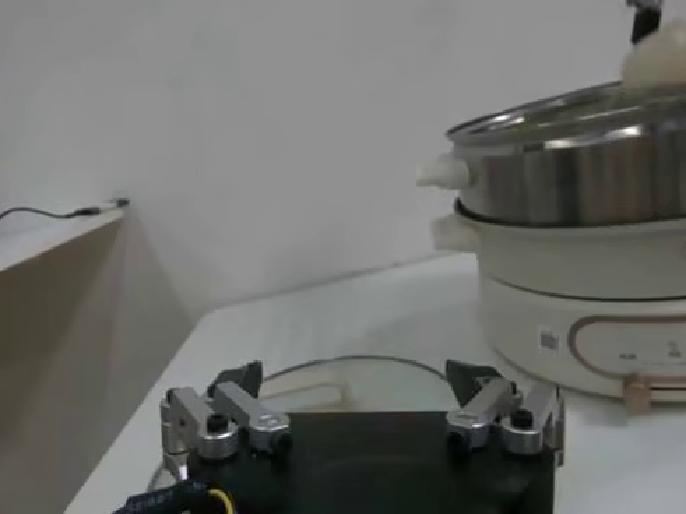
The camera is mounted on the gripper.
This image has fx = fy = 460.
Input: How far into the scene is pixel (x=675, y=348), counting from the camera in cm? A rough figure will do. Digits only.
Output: 31
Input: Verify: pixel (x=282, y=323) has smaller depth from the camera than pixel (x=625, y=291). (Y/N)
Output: N
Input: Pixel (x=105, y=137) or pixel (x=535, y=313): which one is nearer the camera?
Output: pixel (x=535, y=313)
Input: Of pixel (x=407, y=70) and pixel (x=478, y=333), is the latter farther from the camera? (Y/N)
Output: N
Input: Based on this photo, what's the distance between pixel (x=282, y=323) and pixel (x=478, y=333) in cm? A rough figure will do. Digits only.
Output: 28
